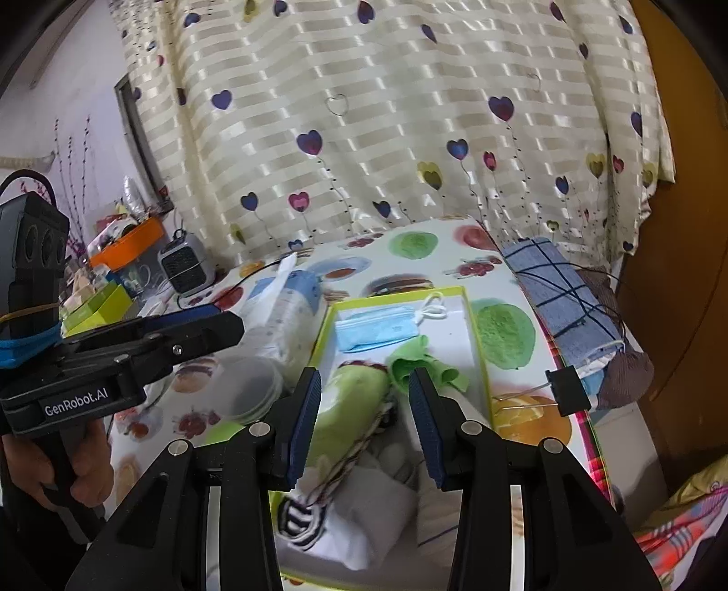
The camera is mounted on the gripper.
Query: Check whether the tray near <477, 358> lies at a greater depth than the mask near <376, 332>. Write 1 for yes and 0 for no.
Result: 0
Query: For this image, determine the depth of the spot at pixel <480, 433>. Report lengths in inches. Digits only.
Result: 2.8
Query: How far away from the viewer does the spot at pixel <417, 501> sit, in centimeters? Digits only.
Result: 13.8
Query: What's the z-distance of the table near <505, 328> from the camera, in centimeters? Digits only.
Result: 26.7
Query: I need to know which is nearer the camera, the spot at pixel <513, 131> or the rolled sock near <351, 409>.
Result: rolled sock near <351, 409>
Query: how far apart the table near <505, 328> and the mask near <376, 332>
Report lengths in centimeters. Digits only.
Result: 13.8
